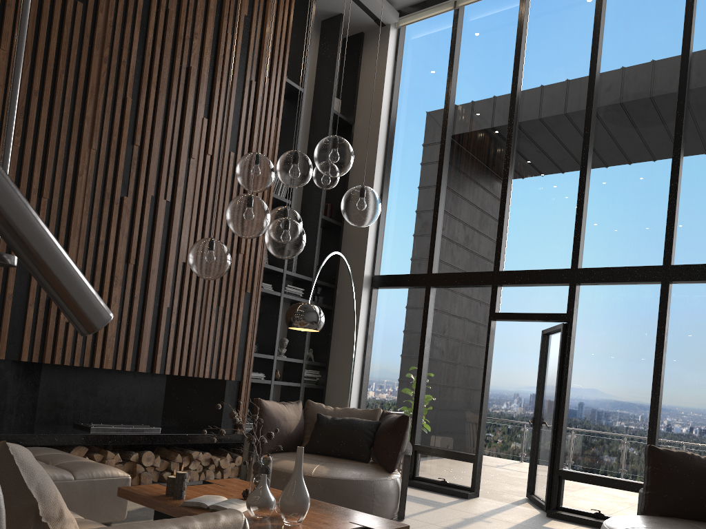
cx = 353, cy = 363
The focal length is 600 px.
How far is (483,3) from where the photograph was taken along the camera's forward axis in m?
7.24

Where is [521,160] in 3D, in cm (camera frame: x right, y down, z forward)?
(189, -226, 675)

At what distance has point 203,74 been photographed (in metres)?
5.82

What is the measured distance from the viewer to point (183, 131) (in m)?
5.69

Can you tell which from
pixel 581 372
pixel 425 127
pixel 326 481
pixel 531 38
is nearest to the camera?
pixel 326 481

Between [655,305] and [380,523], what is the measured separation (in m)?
3.96

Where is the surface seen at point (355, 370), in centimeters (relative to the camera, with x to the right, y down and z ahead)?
(3, 10, 760)

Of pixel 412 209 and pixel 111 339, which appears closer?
pixel 111 339

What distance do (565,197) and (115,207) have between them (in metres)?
4.49

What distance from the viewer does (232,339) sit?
632 cm

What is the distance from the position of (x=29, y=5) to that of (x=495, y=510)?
6.03m

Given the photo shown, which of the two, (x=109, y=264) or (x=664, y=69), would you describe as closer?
(x=109, y=264)

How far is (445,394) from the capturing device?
706 centimetres

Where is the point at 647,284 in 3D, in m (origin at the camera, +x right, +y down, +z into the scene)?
(2.85, -0.76, 5.83)

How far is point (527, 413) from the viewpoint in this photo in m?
24.2

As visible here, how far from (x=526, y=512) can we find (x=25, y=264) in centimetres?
617

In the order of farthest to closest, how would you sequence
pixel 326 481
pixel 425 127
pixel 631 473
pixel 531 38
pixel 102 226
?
pixel 425 127 → pixel 531 38 → pixel 631 473 → pixel 102 226 → pixel 326 481

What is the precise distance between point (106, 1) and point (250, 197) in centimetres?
321

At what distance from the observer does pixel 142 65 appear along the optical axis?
5.35 metres

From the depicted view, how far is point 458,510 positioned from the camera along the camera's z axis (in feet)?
19.0

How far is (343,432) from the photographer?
18.1 feet

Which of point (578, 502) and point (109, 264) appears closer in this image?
point (109, 264)

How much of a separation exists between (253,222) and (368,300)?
181 inches
